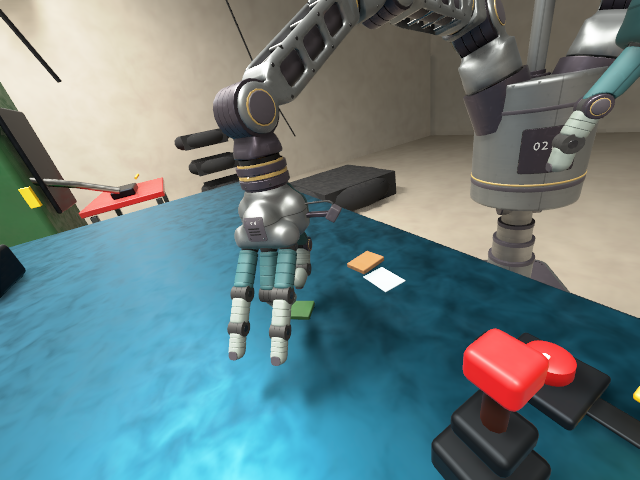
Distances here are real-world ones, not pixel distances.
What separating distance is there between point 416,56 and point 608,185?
5377 millimetres

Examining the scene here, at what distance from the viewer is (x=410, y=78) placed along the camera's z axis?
6.54 m

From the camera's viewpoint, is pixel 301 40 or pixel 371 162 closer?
pixel 301 40

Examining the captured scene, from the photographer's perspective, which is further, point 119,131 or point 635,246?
point 119,131

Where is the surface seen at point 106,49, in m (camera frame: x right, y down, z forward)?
(-3.077, -2.746, 3.857)

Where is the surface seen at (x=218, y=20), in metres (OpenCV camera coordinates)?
(-1.661, -3.593, 4.380)

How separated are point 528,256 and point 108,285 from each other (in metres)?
1.57

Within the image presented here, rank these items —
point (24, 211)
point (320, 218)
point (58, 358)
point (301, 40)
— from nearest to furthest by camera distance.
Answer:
point (301, 40) → point (58, 358) → point (320, 218) → point (24, 211)

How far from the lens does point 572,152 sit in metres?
0.43

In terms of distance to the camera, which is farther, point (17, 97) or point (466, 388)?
point (17, 97)

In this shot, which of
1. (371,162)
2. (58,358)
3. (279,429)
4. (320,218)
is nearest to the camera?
(279,429)

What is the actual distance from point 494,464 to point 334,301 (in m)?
0.39

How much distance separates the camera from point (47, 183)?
7.771ft

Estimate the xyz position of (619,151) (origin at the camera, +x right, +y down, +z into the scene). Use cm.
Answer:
(399.5, -118.0, 356.9)

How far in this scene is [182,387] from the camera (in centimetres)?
46.1

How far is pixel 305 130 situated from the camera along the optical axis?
222.85 inches

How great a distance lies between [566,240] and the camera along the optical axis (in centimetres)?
204.3

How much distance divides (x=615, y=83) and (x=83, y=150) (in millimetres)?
5569

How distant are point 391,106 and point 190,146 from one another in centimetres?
502.9

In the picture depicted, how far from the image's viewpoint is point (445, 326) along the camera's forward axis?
0.47 metres

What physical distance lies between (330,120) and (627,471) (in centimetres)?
628.0

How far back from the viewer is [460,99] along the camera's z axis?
638.0cm

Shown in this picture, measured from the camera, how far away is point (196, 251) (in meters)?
0.98
